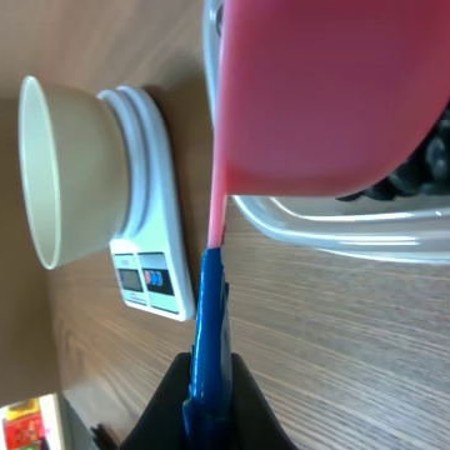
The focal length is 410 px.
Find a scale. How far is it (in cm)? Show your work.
Position in the image: (146, 248)
Edge pixels: (122, 86), (158, 313)
Size in the image = sqrt((158 - 122)^2 + (313 - 86)^2) = 230 px
Actual size: about 21.1 cm
Distance = focal length * actual size / size in the image = 410 * 21.1 / 230 = 37.6 cm
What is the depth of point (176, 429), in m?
0.06
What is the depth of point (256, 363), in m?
0.28
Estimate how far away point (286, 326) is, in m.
0.25
